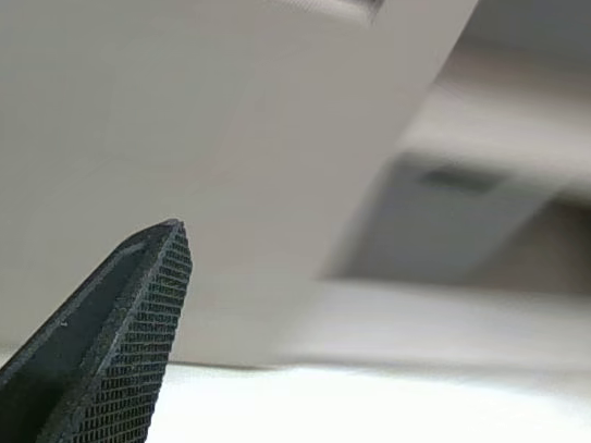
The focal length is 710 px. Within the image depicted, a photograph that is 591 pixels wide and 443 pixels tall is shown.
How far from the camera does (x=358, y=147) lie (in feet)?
1.637

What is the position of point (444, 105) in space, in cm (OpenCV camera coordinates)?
(12.0, -9.3, 56.2)

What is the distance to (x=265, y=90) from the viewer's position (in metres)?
0.454

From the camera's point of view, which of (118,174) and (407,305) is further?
(407,305)

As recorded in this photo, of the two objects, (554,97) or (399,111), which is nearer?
(399,111)

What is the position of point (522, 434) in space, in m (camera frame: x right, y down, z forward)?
(0.307, 0.288, 0.906)

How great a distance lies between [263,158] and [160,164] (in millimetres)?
71

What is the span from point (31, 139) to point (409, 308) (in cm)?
57.6

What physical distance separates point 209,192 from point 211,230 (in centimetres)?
5.1

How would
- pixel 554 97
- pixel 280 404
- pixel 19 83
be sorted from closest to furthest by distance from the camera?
pixel 19 83
pixel 554 97
pixel 280 404

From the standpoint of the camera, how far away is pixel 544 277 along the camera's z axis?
1017 millimetres

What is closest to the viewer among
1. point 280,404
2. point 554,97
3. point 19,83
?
point 19,83

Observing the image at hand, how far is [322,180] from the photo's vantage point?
1.739 ft

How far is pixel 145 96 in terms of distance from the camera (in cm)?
45.7

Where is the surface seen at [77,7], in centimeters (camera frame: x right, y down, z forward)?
(-11.2, -11.2, 40.0)

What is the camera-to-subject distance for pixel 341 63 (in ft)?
1.427

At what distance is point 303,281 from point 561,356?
492 millimetres

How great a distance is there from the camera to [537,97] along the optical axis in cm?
60.0

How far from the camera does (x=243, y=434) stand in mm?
826

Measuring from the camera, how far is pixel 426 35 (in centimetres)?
41.5

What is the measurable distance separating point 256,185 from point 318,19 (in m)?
0.159

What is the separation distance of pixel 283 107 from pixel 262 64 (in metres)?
0.038

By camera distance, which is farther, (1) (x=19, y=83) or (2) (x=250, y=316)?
(2) (x=250, y=316)
